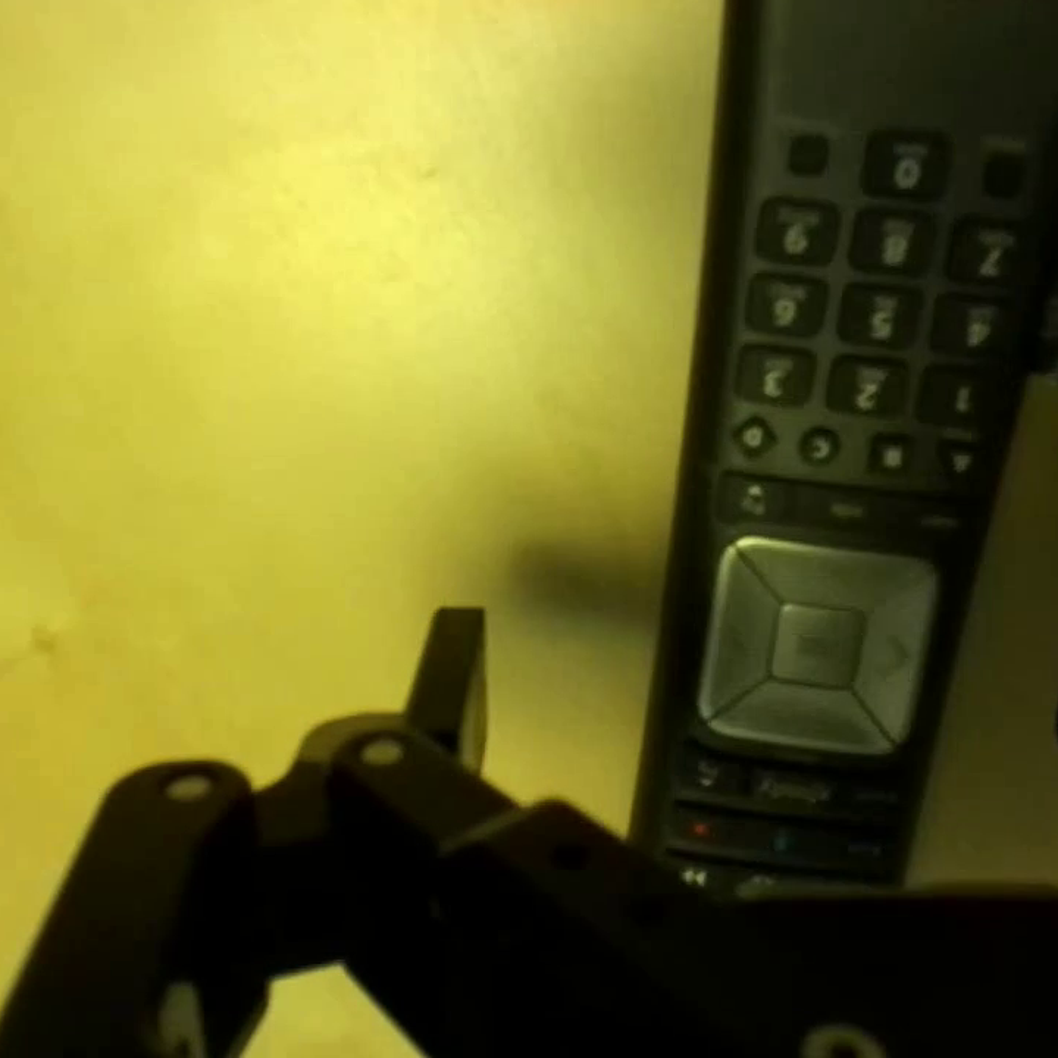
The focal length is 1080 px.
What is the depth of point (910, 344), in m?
0.145
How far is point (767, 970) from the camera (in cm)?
7.5
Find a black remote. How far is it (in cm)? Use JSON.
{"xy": [905, 105], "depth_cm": 13.8}
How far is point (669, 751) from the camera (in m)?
0.171
